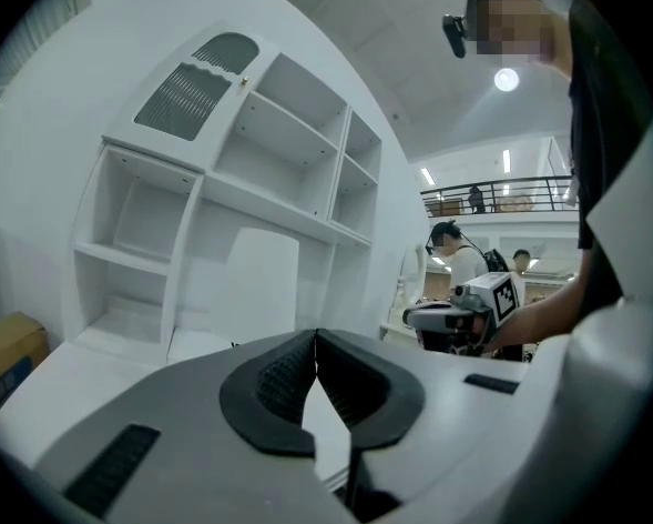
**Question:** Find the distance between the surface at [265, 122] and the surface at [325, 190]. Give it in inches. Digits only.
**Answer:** 13.7

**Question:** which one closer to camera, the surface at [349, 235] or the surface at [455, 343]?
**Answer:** surface at [455, 343]

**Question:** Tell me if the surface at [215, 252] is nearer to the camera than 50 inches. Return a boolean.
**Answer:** true

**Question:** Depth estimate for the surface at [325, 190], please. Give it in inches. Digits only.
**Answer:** 23.9

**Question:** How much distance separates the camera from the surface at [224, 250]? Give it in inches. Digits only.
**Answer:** 22.9

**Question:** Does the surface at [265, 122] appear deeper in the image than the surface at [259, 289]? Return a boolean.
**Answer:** true

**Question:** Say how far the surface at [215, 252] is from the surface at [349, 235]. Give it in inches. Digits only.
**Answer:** 21.0

